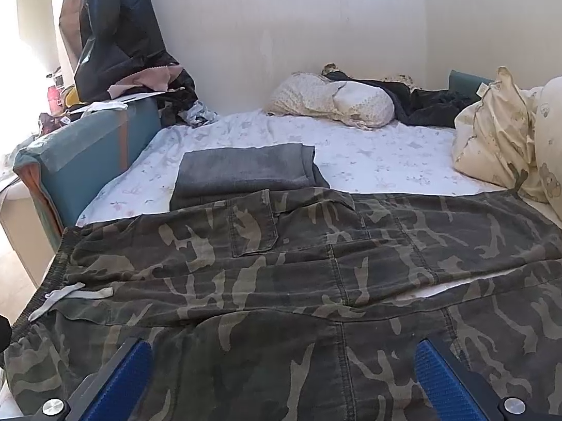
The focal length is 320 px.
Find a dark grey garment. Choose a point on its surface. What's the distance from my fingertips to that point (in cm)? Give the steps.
Where the fingertips would meet: pixel (287, 336), depth ≈ 12.9 cm
Dark grey garment: pixel (211, 175), depth ≈ 61.5 cm
Forward = object depth - fingertip depth = 61.5 - 12.9 = 48.6 cm
Right of the fingertips ≈ -14.8 cm
Down from the fingertips ≈ -18.4 cm
Straight-line distance = √(forward² + right² + down²) = √(48.6² + (-14.8)² + (-18.4)²) = 54.0 cm
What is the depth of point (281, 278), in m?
0.43
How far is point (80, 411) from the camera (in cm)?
6.4
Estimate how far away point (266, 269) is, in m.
0.46
